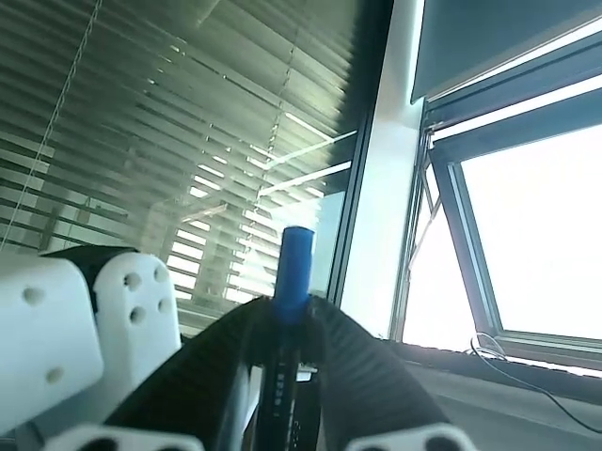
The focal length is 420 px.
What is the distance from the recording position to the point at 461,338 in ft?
2.976

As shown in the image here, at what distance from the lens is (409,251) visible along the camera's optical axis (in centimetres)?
84.5

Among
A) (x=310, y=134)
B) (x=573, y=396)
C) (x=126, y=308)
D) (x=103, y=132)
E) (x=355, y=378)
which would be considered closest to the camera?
(x=355, y=378)

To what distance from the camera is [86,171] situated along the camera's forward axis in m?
0.583

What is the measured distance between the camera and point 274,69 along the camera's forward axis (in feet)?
2.505

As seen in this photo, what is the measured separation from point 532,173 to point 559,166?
4.7cm

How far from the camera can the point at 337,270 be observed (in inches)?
29.48

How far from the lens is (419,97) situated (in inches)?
33.95

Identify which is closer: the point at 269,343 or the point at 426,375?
the point at 269,343

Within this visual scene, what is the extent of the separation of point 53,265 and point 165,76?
24.37 inches

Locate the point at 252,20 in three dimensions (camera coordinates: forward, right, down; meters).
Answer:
(0.749, -0.105, -0.362)

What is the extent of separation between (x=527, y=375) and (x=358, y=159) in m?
0.488

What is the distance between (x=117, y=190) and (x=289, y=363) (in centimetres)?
56.2

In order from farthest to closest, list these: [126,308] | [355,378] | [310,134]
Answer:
1. [310,134]
2. [126,308]
3. [355,378]

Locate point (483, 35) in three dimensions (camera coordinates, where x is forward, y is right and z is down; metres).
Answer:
(0.745, 0.299, -0.334)

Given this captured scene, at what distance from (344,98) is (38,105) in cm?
52.4

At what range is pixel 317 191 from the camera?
0.799 meters

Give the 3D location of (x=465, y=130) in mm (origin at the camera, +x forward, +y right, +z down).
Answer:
(889, 320, -201)

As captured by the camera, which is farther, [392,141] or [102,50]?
[392,141]

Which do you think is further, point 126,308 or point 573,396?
point 573,396

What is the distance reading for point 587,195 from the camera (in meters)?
0.744

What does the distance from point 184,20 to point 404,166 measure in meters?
0.483

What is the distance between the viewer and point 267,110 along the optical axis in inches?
29.53
